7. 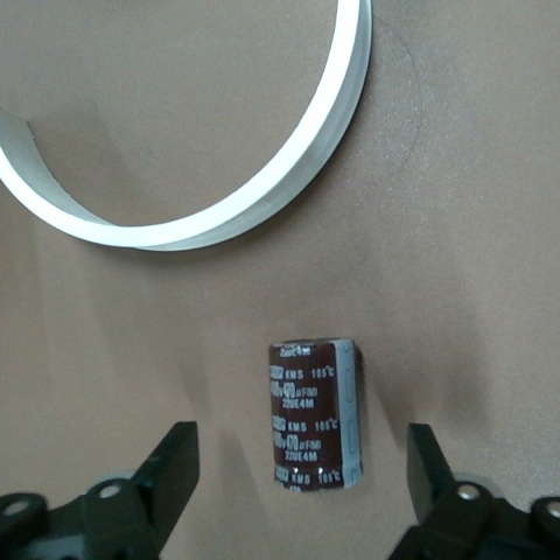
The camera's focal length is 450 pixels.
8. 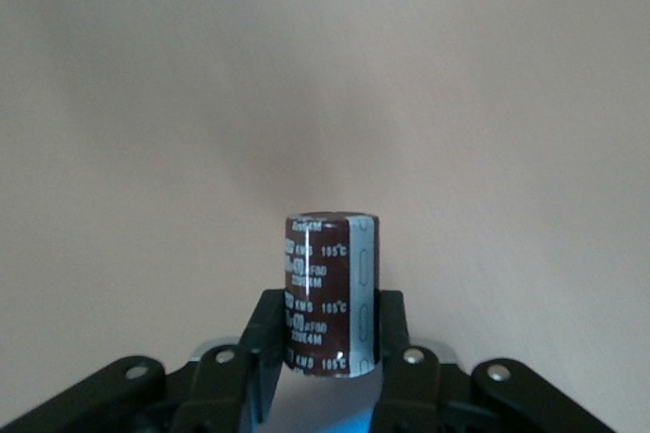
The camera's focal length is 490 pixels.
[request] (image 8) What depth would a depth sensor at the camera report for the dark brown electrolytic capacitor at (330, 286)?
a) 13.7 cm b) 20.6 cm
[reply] a
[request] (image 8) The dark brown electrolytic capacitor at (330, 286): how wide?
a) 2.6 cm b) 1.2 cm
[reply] a
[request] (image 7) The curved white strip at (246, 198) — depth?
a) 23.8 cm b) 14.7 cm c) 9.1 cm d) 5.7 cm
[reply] b
